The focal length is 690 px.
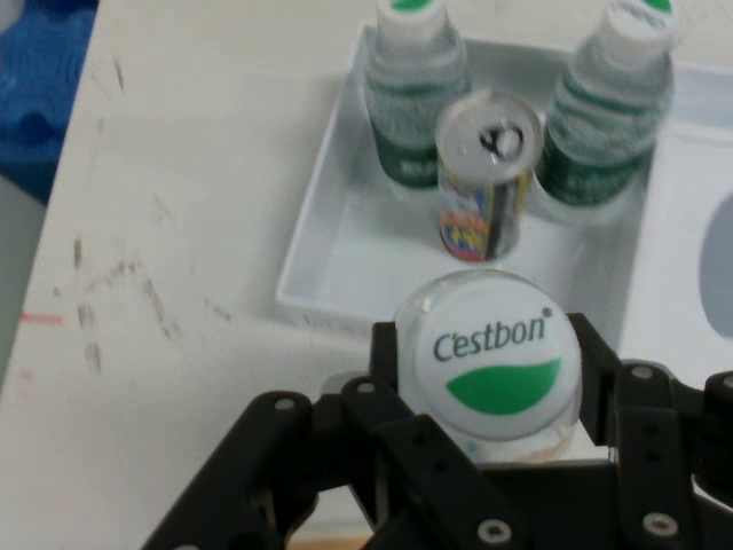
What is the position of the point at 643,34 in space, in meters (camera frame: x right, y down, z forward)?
(0.117, -0.102, 0.297)

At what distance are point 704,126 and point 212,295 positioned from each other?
0.35 m

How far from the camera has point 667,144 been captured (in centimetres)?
46.6

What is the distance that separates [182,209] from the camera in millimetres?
499

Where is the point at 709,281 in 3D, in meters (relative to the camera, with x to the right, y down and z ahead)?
(0.215, 0.005, 0.439)

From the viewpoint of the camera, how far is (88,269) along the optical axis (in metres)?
0.49

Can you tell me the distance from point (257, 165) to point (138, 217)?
0.305ft

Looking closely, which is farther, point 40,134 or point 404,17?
point 40,134

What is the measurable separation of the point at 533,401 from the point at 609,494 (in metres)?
0.05

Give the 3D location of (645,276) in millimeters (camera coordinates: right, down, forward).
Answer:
(175, 2, 439)

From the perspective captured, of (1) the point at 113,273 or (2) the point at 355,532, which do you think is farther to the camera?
(1) the point at 113,273

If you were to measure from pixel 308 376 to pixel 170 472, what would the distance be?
4.22 inches

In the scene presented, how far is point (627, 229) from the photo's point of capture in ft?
1.43

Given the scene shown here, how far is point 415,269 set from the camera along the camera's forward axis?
1.508 ft

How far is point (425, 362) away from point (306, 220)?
9.46 inches

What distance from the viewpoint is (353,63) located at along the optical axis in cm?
42.5

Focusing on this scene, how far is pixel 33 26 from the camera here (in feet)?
1.99

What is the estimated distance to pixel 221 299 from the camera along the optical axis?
475mm

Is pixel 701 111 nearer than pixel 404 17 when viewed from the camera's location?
No

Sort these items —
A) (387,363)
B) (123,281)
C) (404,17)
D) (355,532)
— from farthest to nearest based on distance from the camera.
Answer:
(123,281)
(355,532)
(404,17)
(387,363)

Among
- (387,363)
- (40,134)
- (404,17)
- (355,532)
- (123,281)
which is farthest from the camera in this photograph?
(40,134)

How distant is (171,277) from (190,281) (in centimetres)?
1.5

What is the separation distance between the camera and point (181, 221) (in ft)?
1.63
